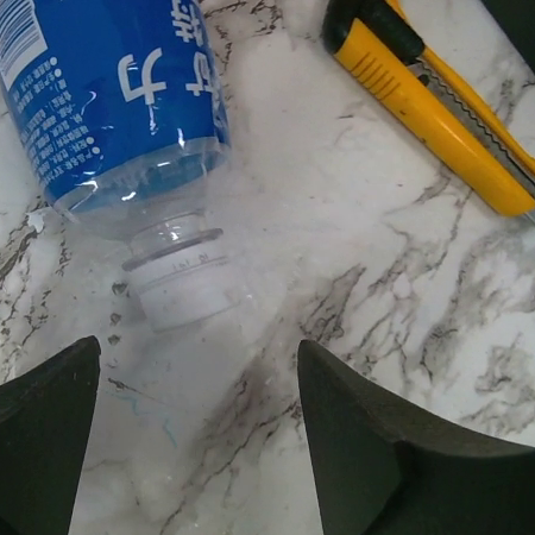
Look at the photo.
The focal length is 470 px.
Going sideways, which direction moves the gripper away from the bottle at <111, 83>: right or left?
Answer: right
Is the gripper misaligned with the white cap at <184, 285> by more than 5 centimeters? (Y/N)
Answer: N
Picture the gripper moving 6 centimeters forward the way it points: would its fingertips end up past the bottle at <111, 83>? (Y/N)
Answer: Y
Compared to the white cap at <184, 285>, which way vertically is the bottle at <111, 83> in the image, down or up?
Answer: up
